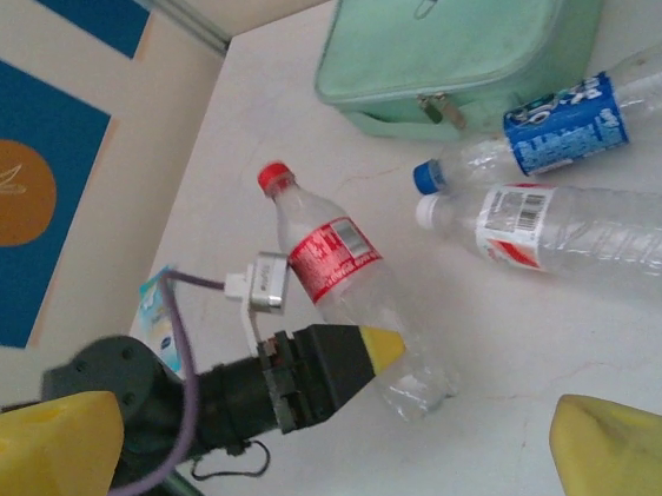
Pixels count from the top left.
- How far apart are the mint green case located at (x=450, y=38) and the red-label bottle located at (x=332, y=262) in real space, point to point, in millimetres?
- About 225mm
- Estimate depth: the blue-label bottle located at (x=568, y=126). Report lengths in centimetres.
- About 34.1cm
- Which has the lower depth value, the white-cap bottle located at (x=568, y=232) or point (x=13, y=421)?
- Point (x=13, y=421)
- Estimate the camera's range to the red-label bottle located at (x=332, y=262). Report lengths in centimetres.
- About 34.0cm
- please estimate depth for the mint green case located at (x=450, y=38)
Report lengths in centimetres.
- About 39.9cm
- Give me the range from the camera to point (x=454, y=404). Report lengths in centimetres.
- About 38.7cm
